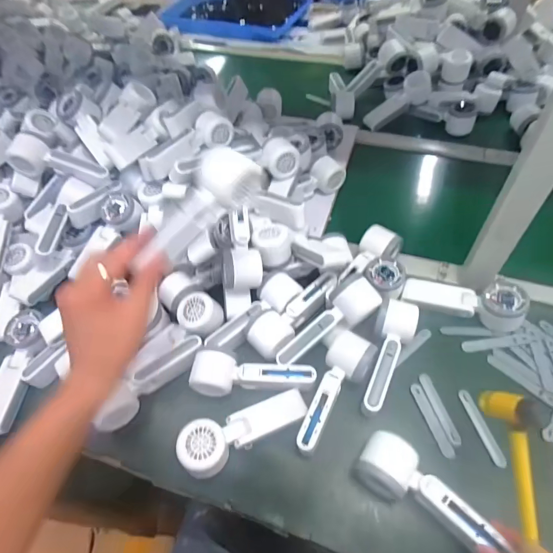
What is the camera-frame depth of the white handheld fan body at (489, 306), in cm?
56.0
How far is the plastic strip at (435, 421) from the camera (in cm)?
48.9
